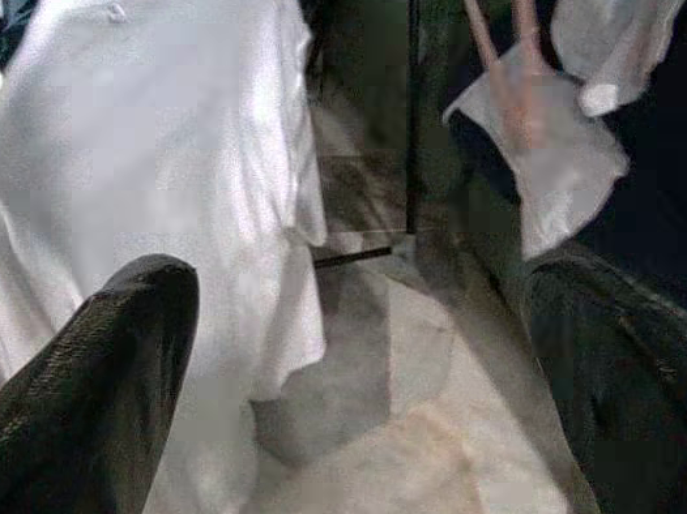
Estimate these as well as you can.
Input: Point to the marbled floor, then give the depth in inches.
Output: (401,463), 33.4in
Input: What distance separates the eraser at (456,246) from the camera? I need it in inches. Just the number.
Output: Not in view
